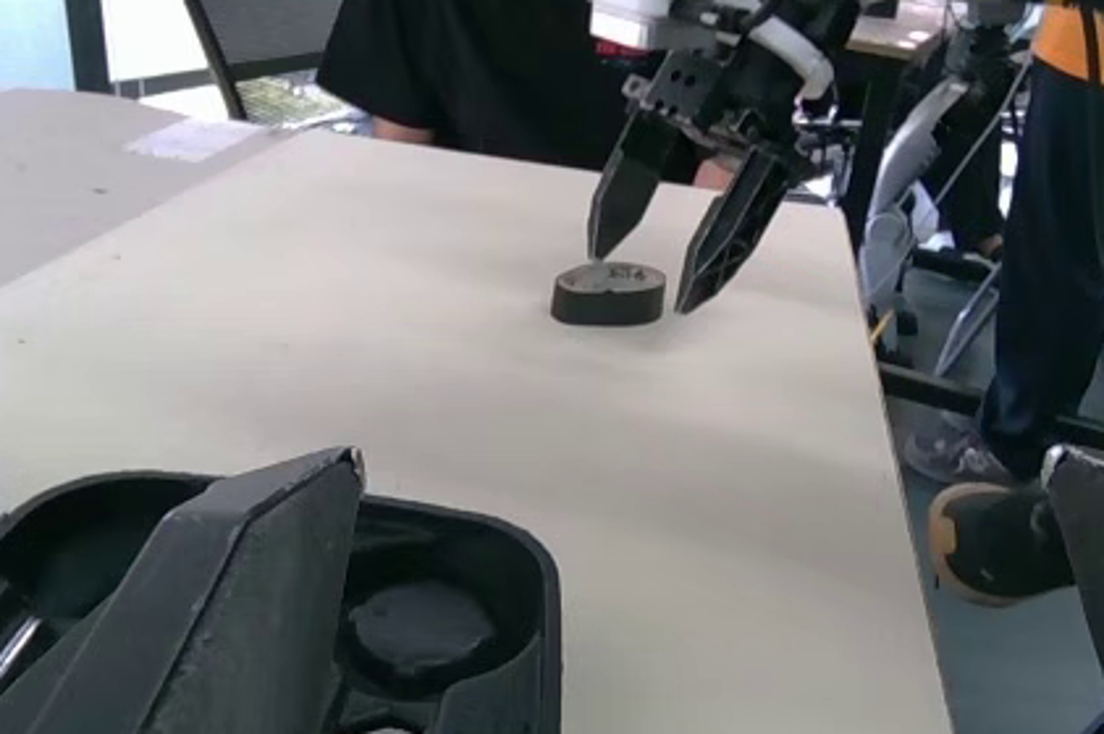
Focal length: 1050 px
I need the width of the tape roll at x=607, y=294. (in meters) roughly 0.05 m
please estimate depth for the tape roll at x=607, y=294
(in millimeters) The camera is 484 mm from the tape roll at x=607, y=294.
